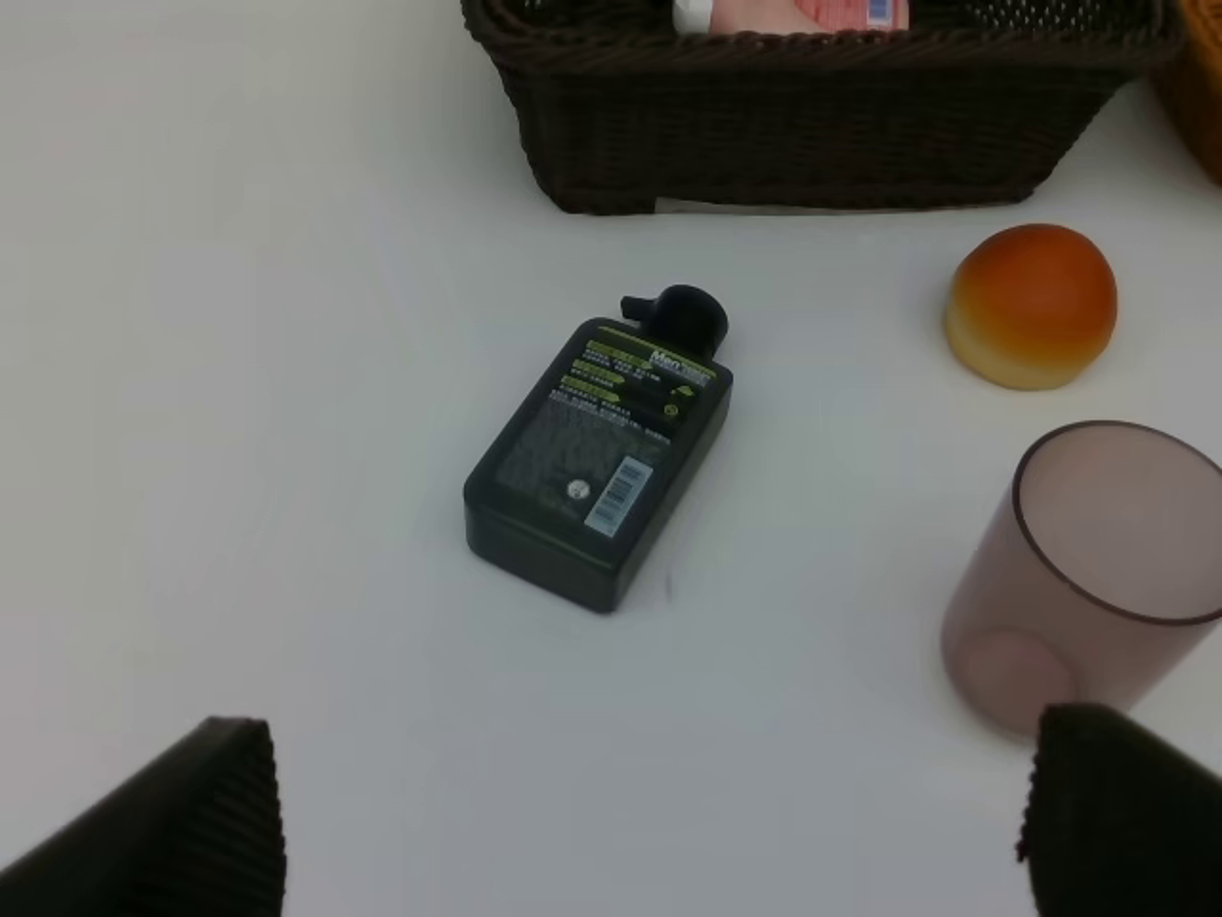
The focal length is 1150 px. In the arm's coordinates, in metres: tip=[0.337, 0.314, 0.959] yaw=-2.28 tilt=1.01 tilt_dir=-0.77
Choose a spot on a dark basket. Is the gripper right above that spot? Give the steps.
Dark basket: at (802, 134)
Going straight down, the gripper lands: below the picture
Gap right in the picture ≈ 0.095 m
Gap up in the picture ≈ 0.349 m
Picture right, in the arm's axes = (cos(yaw), sin(yaw)) = (cos(-2.28), sin(-2.28)) = (-0.651, -0.759)
Picture up, in the arm's axes = (-sin(yaw), cos(yaw)) = (0.759, -0.651)
Move = gap right × picture right + gap up × picture up = 0.095 × (-0.651, -0.759) + 0.349 × (0.759, -0.651) = (0.203, -0.299) m
Target = tip + move = (0.337, 0.314) + (0.203, -0.299) = (0.540, 0.015) m
Length of the move = √(0.203² + (-0.299)²) = 0.361 m
Lined up (within 0.02 m)? 0.361 ≥ 0.02, so no
